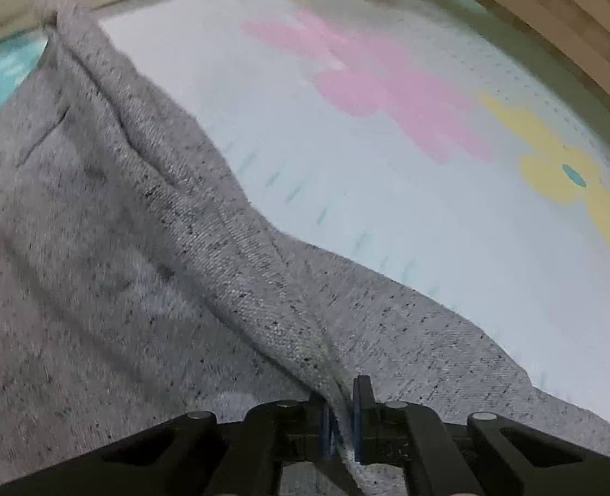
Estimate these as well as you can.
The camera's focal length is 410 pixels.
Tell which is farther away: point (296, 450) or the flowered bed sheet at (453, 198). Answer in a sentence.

In terms of distance to the camera, between point (296, 450) and the flowered bed sheet at (453, 198) the larger belongs to the flowered bed sheet at (453, 198).

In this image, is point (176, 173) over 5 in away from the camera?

Yes.

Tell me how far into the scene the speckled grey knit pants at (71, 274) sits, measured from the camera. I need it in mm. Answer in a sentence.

The distance from the camera to the speckled grey knit pants at (71, 274) is 170 mm.

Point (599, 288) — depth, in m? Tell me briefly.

Point (599, 288) has a depth from the camera of 0.327 m.

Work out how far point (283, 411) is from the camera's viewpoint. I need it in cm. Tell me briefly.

Along the camera's viewing axis, point (283, 411) is 9.8 cm out.

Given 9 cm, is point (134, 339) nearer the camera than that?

No.

